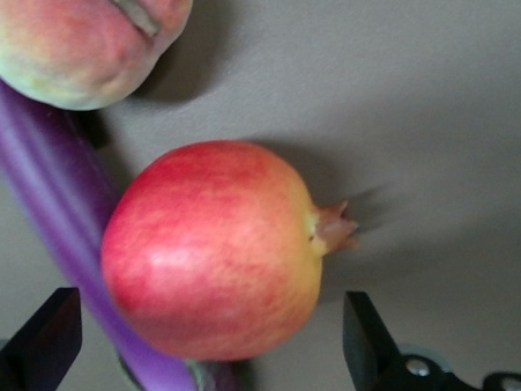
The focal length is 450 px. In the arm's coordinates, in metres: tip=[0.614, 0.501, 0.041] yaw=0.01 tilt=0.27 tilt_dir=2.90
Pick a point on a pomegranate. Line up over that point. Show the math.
Pomegranate: pixel (214, 252)
Going straight down, the gripper lands at: (216, 300)
Gap right in the image ≈ 0.010 m
Gap up in the image ≈ 0.028 m
Image right, in the arm's axes = (cos(yaw), sin(yaw)) = (cos(0.01), sin(0.01)) = (1.000, 0.010)
Image up, in the arm's axes = (-sin(yaw), cos(yaw)) = (-0.010, 1.000)
Move = gap right · image right + gap up · image up = 0.010 · (1.000, 0.010) + 0.028 · (-0.010, 1.000) = (0.010, 0.028) m
New position = tip + move = (0.614, 0.501) + (0.010, 0.028) = (0.624, 0.529) m
Length of the move = √(0.010² + 0.028²) = 0.030 m
Already lined up (within 0.02 m)? 0.030 ≥ 0.02, so no
